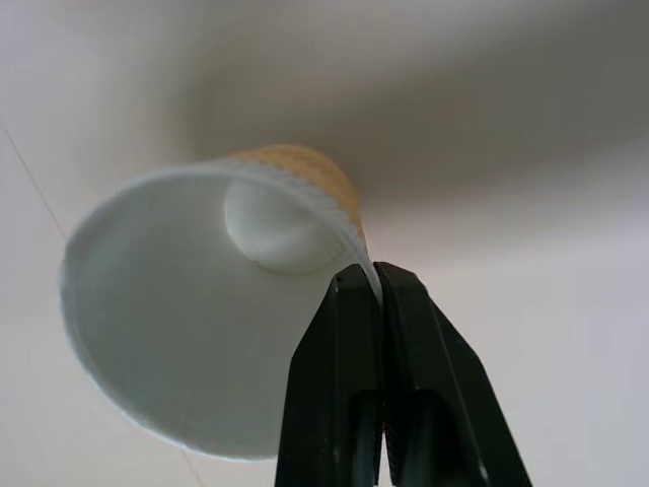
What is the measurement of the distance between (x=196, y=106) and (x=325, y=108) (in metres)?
0.061

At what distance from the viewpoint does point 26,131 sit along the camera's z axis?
21.5cm

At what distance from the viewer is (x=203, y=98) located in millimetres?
177

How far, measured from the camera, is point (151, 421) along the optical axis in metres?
0.084

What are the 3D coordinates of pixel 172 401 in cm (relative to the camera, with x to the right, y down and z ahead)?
(-3.3, 3.5, 8.7)

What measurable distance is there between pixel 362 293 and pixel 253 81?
0.126 meters

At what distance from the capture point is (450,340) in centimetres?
6.7

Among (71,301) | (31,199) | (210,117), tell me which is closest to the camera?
(71,301)

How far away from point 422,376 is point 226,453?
0.048 meters

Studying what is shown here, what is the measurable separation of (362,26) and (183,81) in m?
0.083

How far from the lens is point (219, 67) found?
0.557ft

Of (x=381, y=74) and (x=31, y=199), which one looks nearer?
(x=381, y=74)

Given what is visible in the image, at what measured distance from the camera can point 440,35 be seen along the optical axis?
0.141m

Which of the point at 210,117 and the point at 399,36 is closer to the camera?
the point at 399,36

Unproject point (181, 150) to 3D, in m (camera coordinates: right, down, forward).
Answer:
(-0.069, -0.045, 0.191)

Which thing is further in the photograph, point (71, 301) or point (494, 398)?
point (71, 301)

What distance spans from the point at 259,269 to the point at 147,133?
0.293 ft

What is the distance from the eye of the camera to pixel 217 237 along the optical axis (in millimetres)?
156

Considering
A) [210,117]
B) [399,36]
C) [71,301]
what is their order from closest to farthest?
[71,301]
[399,36]
[210,117]

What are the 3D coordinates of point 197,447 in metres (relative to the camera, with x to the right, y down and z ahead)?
(-0.027, 0.043, 0.084)

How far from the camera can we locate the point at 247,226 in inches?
6.38

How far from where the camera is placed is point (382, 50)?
0.487ft

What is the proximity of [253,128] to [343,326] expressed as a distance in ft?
0.428
